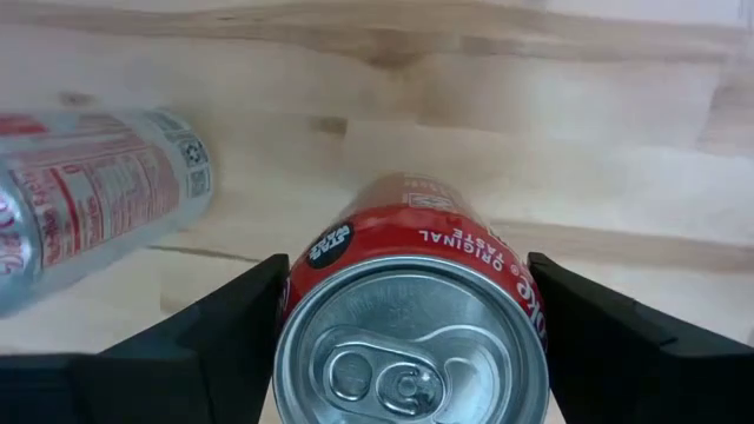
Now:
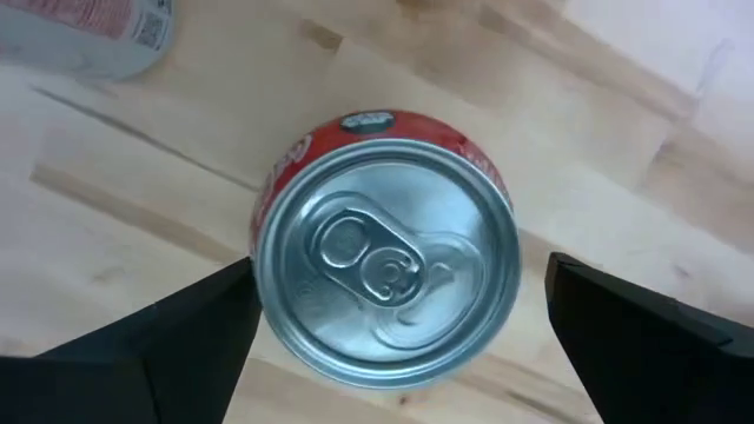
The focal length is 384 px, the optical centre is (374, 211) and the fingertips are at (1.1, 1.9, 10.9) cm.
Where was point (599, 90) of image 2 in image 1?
[618, 66]
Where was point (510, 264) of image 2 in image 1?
[529, 337]
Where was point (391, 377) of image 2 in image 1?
out of view
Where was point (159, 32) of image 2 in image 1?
[205, 179]
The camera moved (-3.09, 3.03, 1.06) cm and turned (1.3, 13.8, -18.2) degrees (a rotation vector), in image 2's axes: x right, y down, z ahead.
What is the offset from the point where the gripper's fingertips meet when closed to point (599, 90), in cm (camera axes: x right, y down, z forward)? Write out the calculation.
Match in image 1: (618, 66)
Lens distortion: small
With the camera's turn undone = (618, 66) rotated by (-1.3, -13.8, 18.2) degrees = (530, 152)
Parallax in x = 530 − 599 = -69 px
Pixels from centre = 530 − 374 = 156 px
Depth = (focal length × move right − pixels from centre × move ahead) ÷ parallax = (384 × (-3.09) − 156 × 1.06) ÷ (-69) = (-1186.56 − 165.36) ÷ (-69) = -1351.92 ÷ (-69) = 19.6 cm
Right of the camera ≈ 11.6 cm
Down from the camera ≈ -6.3 cm
From the fingertips = (right, down, depth) − fingertips = (11.6, -6.3, 19.6) − (1.1, 1.9, 10.9) = (10.5, -8.2, 8.7) cm
Between the fingers? no
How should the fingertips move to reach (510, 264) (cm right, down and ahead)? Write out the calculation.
Match in image 1: (529, 337)
Lens distortion: small
With the camera's turn undone = (529, 337) rotated by (-1.3, -13.8, 18.2) degrees = (386, 366)
Parallax in x = 386 − 510 = -124 px
Pixels from centre = 386 − 374 = 12 px
Depth = (focal length × move right − pixels from centre × move ahead) ÷ parallax = (384 × (-3.09) − 12 × 1.06) ÷ (-124) = (-1186.56 − 12.72) ÷ (-124) = -1199.28 ÷ (-124) = 9.7 cm
Right of the camera = (x − centre x) × depth ÷ focal length = (510 − 374) × 9.7 ÷ 384 = 3.4 cm
Down from the camera = (y − centre y) × depth ÷ focal length = (264 − 211) × 9.7 ÷ 384 = 1.3 cm
From the fingertips = (right, down, depth) − fingertips = (3.4, 1.3, 9.7) − (1.1, 1.9, 10.9) = (2.3, -0.6, -1.2) cm
Between the fingers? maybe
